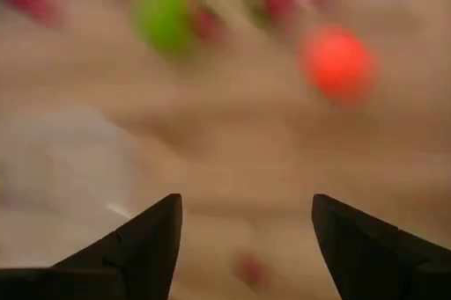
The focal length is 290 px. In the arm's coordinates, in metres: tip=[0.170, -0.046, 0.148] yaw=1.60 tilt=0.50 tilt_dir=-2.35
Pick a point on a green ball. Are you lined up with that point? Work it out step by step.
Green ball: at (159, 14)
Where the gripper would land: (303, 177)
Gap right in the picture ~ -0.149 m
Gap up in the picture ~ 0.171 m
Picture right, in the arm's axes = (cos(yaw), sin(yaw)) = (cos(1.60), sin(1.60)) = (-0.029, 1.000)
Picture up, in the arm's axes = (-sin(yaw), cos(yaw)) = (-1.000, -0.029)
Move = gap right * picture right + gap up * picture up = -0.149 * (-0.029, 1.000) + 0.171 * (-1.000, -0.029) = (-0.167, -0.154) m
Goal = tip + move = (0.170, -0.046) + (-0.167, -0.154) = (0.003, -0.200) m
Length of the move = sqrt((-0.167)**2 + (-0.154)**2) = 0.227 m
Lined up (within 0.02 m)? 0.227 >= 0.02, so no
